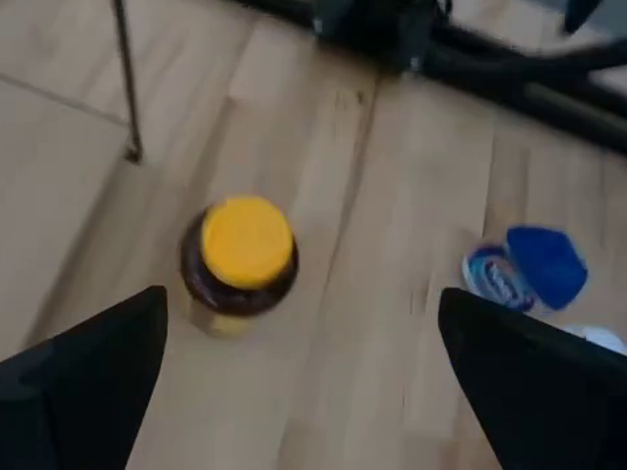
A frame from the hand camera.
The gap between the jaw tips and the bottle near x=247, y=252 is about 11.2 centimeters.
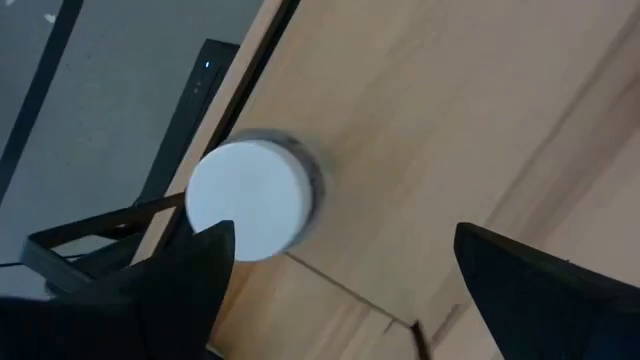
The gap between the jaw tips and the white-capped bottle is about 4.4 centimeters.
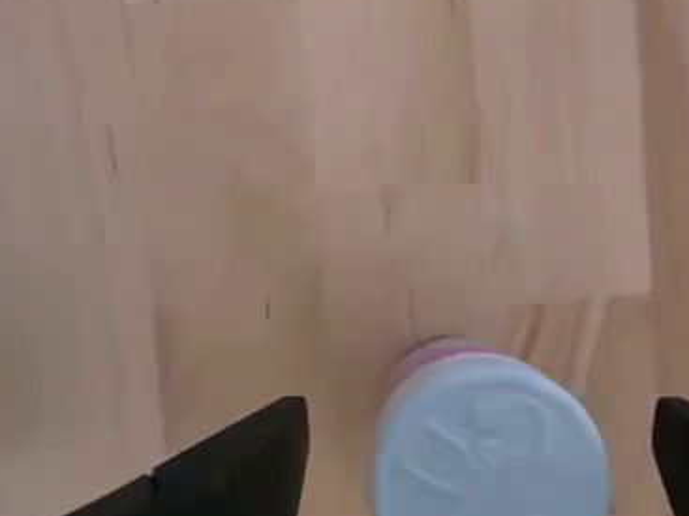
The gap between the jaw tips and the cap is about 1.9 centimeters.
